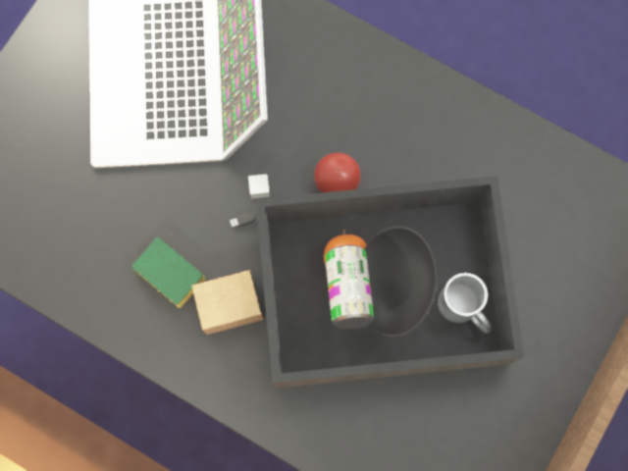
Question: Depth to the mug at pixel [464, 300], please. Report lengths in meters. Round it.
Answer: 1.7

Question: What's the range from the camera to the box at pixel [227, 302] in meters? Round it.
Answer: 1.6

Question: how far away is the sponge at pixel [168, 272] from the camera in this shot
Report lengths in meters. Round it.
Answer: 1.7

